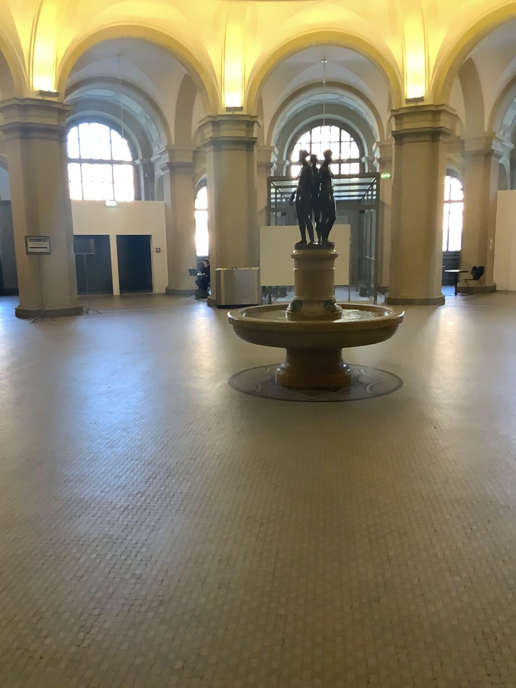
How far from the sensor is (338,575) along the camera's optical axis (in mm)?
2652

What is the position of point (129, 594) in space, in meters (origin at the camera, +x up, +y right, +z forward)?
(-1.14, -0.57, 2.54)

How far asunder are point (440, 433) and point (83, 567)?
302 cm

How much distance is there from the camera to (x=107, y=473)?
3.91 m

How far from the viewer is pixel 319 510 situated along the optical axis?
3.32 m

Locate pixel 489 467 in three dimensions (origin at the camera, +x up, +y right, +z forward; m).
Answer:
(-0.91, 1.61, 3.95)

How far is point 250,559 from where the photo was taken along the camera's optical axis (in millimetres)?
2805

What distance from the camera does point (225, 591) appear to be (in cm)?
254

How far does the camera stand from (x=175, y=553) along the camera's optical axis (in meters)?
2.87

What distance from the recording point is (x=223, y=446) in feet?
14.4

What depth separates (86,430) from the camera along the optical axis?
480 cm

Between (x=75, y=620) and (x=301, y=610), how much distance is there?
0.94 metres

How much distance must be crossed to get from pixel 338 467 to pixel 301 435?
27.7 inches

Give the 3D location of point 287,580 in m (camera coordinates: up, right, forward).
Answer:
(-1.12, 0.14, 2.62)

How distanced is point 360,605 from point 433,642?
0.33m

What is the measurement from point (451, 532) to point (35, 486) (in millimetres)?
2570

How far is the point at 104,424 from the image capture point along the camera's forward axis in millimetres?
4938
